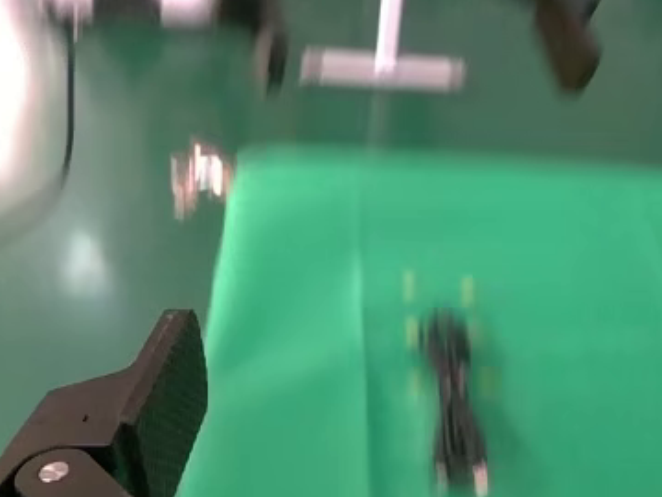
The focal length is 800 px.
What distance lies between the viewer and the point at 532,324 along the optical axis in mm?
710

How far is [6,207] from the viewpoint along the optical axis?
78.1cm

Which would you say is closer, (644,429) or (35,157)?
(644,429)

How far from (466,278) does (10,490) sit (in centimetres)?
66.1

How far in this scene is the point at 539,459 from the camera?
0.61m

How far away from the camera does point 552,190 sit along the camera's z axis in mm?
847

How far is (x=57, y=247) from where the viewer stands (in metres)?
0.75

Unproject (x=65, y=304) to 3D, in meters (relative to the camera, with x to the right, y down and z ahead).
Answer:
(-0.222, 0.048, 0.698)

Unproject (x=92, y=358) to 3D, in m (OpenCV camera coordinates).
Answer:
(-0.189, 0.089, 0.660)

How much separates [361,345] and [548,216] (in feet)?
0.87

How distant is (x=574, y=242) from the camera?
79.0cm

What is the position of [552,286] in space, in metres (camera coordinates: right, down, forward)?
(0.211, 0.036, 0.746)

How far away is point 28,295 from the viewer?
0.70 m

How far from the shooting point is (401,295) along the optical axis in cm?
72.5

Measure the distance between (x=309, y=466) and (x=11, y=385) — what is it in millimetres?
239

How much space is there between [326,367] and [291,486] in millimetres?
112

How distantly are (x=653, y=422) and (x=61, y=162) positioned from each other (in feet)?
2.02

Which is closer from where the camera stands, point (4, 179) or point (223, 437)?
point (223, 437)

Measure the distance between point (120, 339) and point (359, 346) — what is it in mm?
197

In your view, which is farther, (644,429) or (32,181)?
(32,181)

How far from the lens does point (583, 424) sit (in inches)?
25.10
